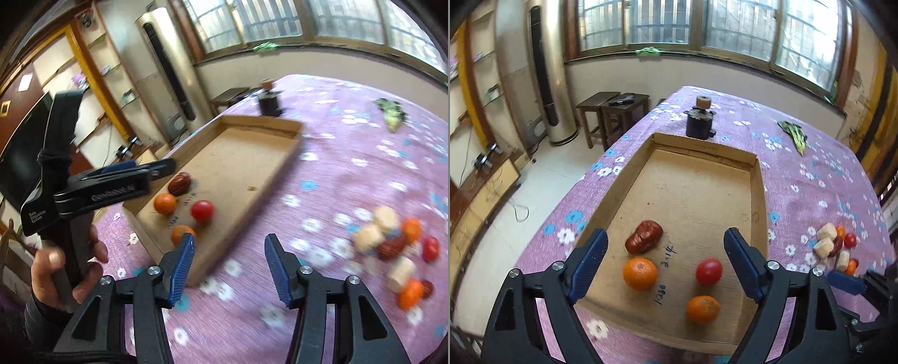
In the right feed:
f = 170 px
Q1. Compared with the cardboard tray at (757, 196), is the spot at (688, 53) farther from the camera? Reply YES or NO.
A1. YES.

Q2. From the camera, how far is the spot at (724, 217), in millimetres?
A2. 235 millimetres.

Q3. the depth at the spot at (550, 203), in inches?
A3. 44.3 inches.

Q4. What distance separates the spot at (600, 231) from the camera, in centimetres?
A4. 10.5 centimetres.

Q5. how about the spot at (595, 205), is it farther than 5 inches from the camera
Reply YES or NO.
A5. YES.

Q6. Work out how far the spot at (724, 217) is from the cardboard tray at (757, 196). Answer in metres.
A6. 0.065 metres.

